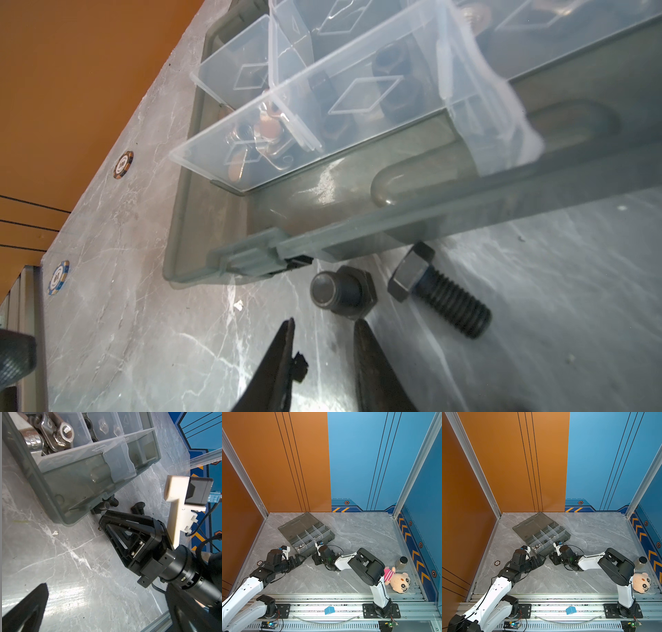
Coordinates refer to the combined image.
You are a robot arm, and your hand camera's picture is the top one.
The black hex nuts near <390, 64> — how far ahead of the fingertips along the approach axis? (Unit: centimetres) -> 5.2 centimetres
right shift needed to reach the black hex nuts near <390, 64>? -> yes
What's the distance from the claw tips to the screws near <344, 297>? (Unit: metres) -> 0.018 metres
